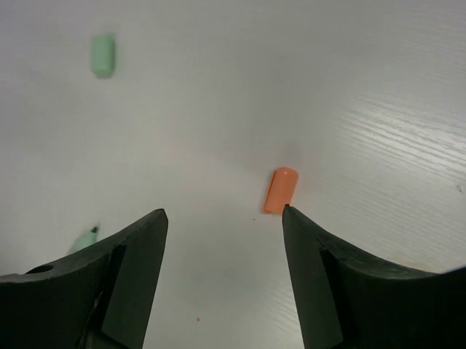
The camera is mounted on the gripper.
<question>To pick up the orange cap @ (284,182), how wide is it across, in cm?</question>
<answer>Maybe 2.1 centimetres.</answer>
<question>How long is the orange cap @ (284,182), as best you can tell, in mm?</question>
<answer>41 millimetres.</answer>
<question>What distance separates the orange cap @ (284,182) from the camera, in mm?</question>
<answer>Around 247 millimetres.</answer>
